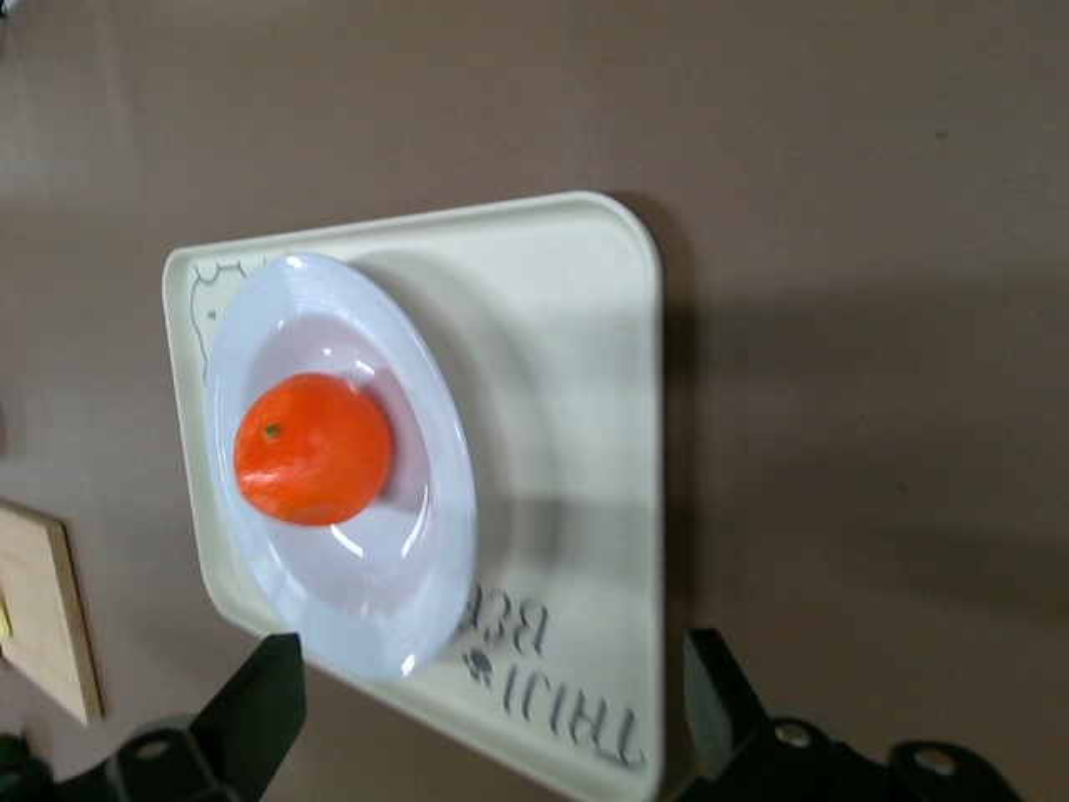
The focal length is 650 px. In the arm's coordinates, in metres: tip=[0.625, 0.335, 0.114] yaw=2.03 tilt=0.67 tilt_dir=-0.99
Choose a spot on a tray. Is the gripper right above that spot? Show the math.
Tray: pixel (578, 333)
Spot straight below the gripper: (685, 512)
Error right in the image ~ -0.047 m
Error up in the image ~ 0.068 m
Image right, in the arm's axes = (cos(yaw), sin(yaw)) = (cos(2.03), sin(2.03)) = (-0.443, 0.896)
Image up, in the arm's axes = (-sin(yaw), cos(yaw)) = (-0.896, -0.443)
Move = error right * image right + error up * image up = -0.047 * (-0.443, 0.896) + 0.068 * (-0.896, -0.443) = (-0.040, -0.072) m
Goal = tip + move = (0.625, 0.335) + (-0.040, -0.072) = (0.585, 0.263) m
Distance to move = sqrt((-0.040)**2 + (-0.072)**2) = 0.082 m
Lined up (within 0.02 m)? 0.082 >= 0.02, so no
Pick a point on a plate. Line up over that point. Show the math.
Plate: pixel (436, 502)
Spot straight below the gripper: (685, 512)
Error right in the image ~ -0.125 m
Error up in the image ~ -0.018 m
Image right, in the arm's axes = (cos(yaw), sin(yaw)) = (cos(2.03), sin(2.03)) = (-0.443, 0.896)
Image up, in the arm's axes = (-sin(yaw), cos(yaw)) = (-0.896, -0.443)
Move = error right * image right + error up * image up = -0.125 * (-0.443, 0.896) + (-0.018) * (-0.896, -0.443) = (0.072, -0.104) m
Goal = tip + move = (0.625, 0.335) + (0.072, -0.104) = (0.697, 0.231) m
Distance to move = sqrt(0.072**2 + (-0.104)**2) = 0.126 m
Lined up to begin with (within 0.02 m)? 0.126 >= 0.02, so no
